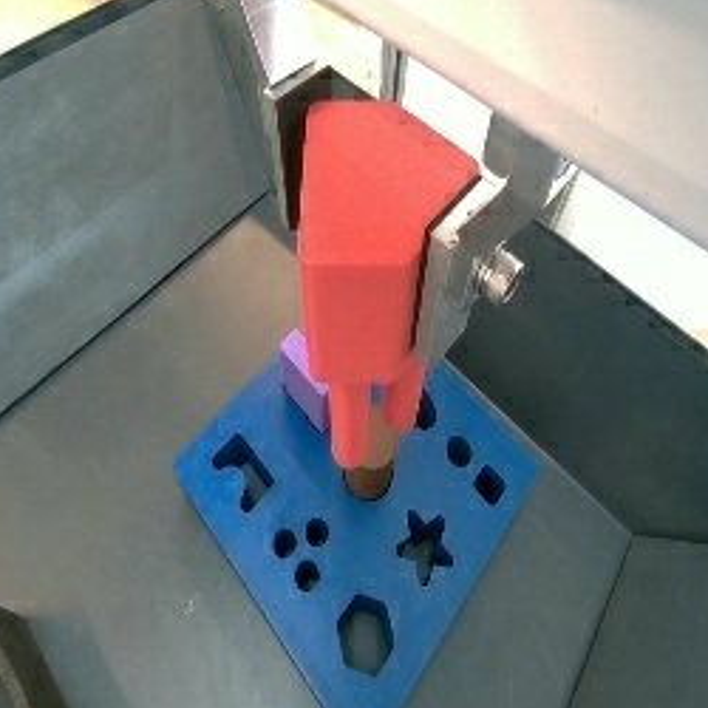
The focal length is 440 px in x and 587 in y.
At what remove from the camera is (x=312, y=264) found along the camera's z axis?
0.102m

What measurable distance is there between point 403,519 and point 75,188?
0.424 meters

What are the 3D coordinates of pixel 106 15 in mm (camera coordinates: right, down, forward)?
(-273, -280, 476)

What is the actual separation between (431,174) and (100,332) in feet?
1.560

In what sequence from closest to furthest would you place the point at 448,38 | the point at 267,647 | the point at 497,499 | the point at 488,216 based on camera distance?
the point at 448,38
the point at 488,216
the point at 267,647
the point at 497,499

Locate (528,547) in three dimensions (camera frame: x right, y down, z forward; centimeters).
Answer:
(16.1, 13.5, 41.0)

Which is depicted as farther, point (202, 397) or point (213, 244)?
point (213, 244)

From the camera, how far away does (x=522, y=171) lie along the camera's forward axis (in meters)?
0.098

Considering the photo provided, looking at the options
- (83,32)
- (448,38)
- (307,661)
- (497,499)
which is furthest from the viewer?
(83,32)

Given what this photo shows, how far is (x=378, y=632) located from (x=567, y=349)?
0.248 m

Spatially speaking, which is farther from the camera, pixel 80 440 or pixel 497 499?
pixel 80 440

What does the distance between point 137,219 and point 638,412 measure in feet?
1.724

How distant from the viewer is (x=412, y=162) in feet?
0.388

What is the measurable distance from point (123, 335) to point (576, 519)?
49.0cm

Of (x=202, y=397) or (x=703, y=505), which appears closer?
(x=703, y=505)

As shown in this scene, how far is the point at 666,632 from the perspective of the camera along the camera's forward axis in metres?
0.347

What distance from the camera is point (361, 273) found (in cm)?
10.3

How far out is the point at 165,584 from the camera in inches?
14.95

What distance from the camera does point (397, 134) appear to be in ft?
0.408

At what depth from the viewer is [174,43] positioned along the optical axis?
1.686 ft

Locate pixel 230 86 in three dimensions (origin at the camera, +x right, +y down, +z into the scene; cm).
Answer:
(-15.6, -25.5, 55.3)

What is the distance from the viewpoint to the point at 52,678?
13.51 inches

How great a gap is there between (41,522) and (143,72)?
375mm
